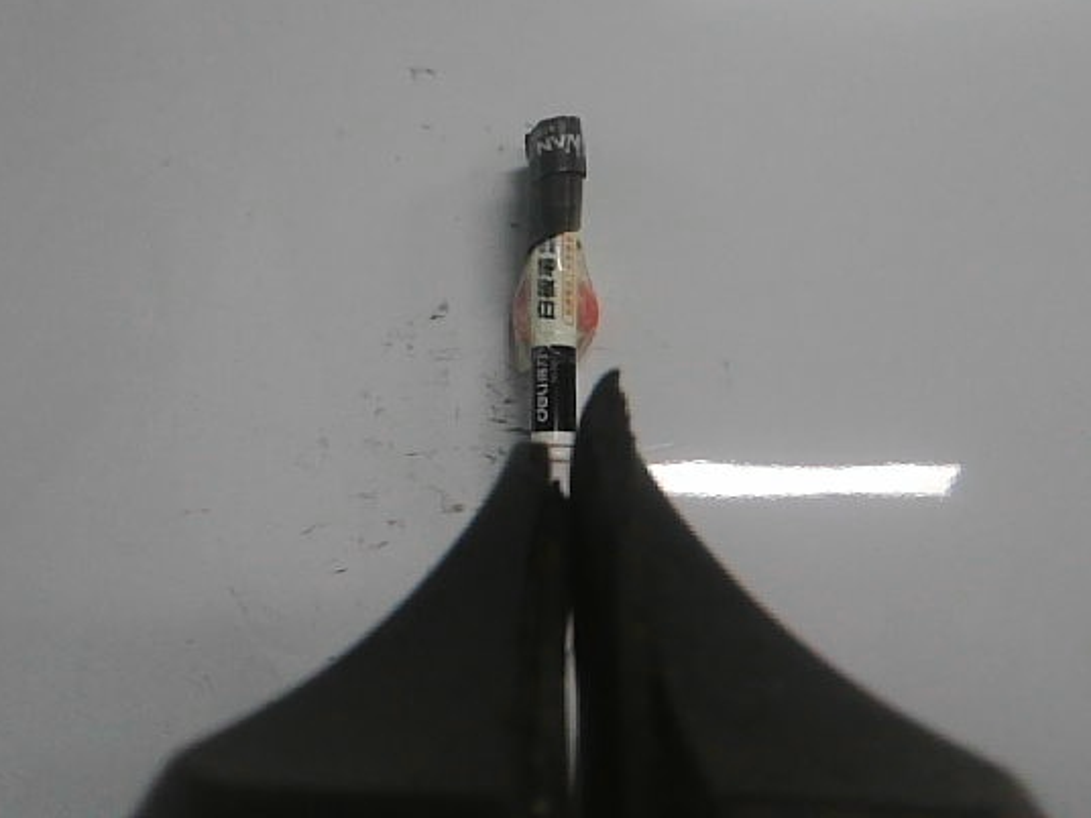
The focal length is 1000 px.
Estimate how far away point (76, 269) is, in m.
0.35
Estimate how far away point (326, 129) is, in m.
0.37
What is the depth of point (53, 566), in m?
0.33
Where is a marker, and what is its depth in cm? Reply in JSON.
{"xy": [556, 308], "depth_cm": 31.3}
